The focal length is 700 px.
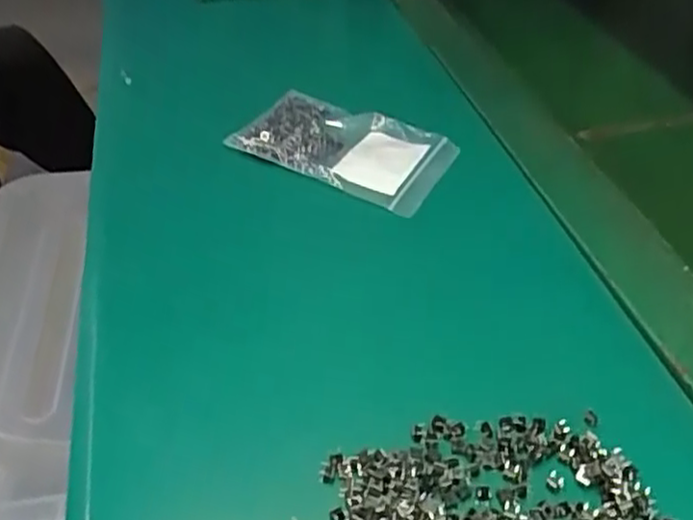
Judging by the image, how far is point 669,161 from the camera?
3.171 feet

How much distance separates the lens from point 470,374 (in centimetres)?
62.0

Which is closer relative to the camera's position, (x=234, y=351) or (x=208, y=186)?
(x=208, y=186)

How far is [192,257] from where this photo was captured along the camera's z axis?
0.679 metres

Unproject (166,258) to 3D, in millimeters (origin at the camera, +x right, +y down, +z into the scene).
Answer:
(-177, -1, 696)

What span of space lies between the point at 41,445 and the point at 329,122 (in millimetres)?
466

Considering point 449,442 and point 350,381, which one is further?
point 350,381

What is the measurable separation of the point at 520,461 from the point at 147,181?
471 mm

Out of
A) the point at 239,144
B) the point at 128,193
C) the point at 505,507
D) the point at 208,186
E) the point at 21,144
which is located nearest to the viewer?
the point at 505,507

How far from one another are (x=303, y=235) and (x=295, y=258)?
0.115 feet

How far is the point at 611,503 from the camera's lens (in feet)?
0.999

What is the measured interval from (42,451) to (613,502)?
607 millimetres

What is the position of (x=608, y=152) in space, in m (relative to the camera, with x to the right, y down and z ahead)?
(0.344, -0.141, 0.921)

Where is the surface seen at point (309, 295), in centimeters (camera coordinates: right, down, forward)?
(-3.2, 3.1, 61.6)

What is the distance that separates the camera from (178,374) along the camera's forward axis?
2.438 ft

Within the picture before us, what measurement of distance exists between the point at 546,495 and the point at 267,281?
37.0cm

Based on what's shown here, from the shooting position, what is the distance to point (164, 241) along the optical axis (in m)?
0.689

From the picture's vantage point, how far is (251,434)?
733 millimetres

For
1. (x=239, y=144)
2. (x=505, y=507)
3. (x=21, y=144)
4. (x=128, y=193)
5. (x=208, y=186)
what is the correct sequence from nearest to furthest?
(x=505, y=507) < (x=239, y=144) < (x=208, y=186) < (x=128, y=193) < (x=21, y=144)

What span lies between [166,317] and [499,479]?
1.600 feet

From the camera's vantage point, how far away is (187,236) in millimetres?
667

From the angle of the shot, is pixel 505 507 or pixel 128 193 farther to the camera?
pixel 128 193

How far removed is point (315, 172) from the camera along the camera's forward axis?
49.2 cm
